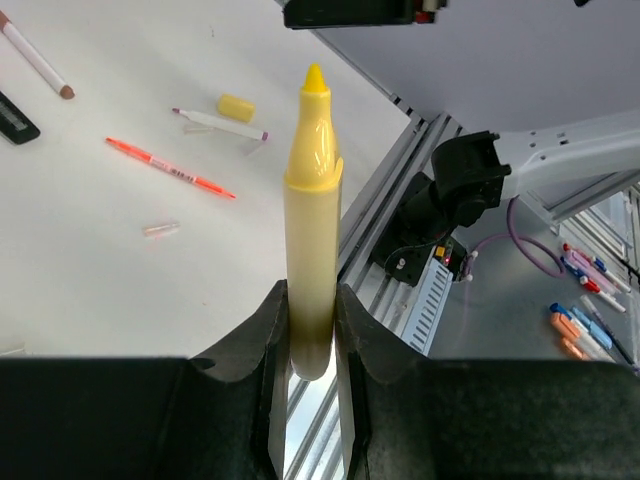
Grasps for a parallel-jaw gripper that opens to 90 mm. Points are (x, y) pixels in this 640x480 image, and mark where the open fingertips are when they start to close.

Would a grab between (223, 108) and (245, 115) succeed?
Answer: No

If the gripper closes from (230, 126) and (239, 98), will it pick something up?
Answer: Yes

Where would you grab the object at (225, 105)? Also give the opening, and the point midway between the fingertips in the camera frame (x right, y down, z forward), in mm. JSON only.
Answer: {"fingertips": [[208, 102], [259, 120]], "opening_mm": 64, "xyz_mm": [-107, -162, 478]}

